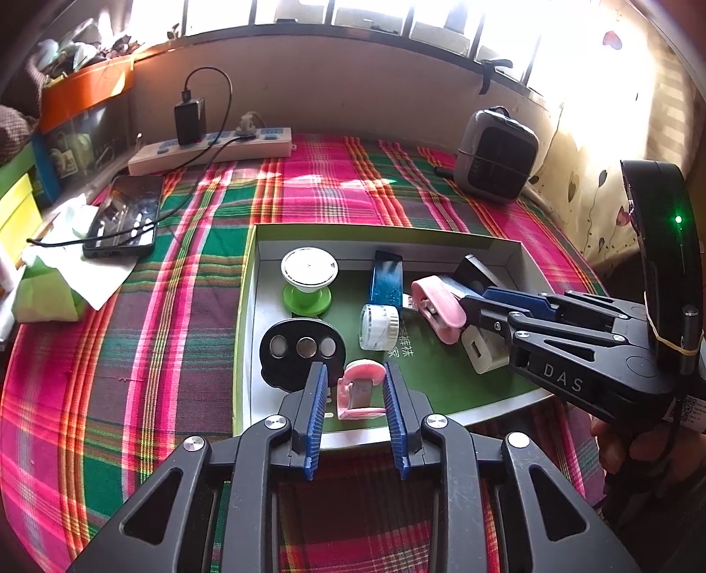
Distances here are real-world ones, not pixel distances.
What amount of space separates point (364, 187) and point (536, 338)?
0.266 m

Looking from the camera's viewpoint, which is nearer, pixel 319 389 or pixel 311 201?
pixel 319 389

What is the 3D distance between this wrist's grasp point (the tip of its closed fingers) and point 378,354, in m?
0.042

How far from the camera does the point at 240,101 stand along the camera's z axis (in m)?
0.371

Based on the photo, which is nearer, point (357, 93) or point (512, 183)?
point (512, 183)

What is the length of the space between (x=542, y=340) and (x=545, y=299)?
69 mm

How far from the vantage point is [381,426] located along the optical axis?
14.0cm

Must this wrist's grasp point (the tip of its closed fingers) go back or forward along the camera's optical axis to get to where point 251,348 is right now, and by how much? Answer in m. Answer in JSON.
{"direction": "forward", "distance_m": 0.022}

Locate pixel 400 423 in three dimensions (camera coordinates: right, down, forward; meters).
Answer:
(0.015, 0.039, 0.078)

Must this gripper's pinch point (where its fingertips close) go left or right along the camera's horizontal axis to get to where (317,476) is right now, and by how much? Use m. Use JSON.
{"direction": "left", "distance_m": 0.018}

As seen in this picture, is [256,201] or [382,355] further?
[256,201]

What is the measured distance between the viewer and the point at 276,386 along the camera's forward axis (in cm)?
13.5

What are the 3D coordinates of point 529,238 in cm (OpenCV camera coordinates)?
(25.2, -8.8, 32.0)

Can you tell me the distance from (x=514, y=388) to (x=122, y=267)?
1.076 feet

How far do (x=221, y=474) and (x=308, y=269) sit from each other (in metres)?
0.123

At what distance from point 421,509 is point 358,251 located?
0.183 meters

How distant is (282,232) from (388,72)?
421 millimetres

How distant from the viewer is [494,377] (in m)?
0.171

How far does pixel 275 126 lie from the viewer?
420 millimetres

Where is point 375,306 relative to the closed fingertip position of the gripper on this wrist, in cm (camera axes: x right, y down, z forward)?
(1.4, -3.1, 3.0)

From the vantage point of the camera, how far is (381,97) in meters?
0.400

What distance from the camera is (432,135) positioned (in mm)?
462

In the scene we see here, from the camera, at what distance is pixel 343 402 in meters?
0.125

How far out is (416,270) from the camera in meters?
0.224

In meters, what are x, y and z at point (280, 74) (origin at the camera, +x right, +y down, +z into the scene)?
(-0.128, -0.402, 0.347)

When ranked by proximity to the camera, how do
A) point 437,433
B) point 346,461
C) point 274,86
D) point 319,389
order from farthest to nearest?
1. point 274,86
2. point 346,461
3. point 319,389
4. point 437,433

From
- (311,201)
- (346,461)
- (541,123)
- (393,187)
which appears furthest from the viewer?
(541,123)
